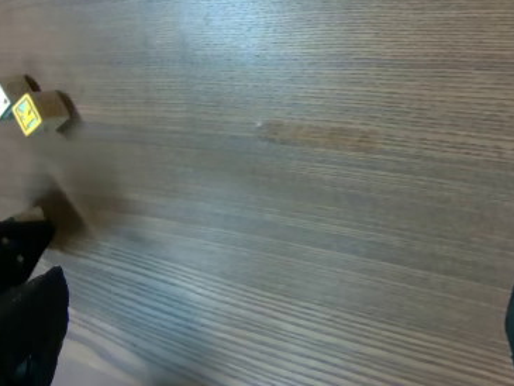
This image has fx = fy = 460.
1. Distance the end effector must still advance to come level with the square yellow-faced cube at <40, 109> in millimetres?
around 293 millimeters
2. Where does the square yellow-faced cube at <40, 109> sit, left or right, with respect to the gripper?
left
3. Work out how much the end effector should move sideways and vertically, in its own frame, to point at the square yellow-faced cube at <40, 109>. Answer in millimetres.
left 216 millimeters and down 75 millimeters
